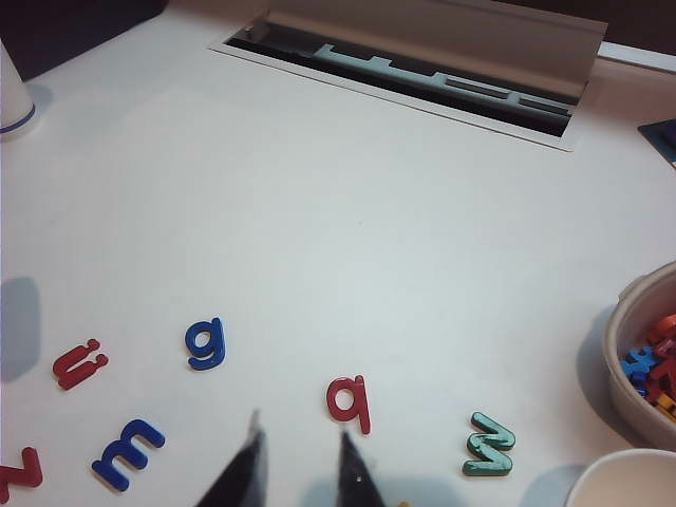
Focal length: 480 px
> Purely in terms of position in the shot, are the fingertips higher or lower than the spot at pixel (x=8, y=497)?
higher
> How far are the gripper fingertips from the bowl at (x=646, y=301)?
around 0.242 meters
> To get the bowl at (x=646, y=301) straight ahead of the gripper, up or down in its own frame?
down
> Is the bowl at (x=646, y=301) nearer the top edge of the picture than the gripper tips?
yes
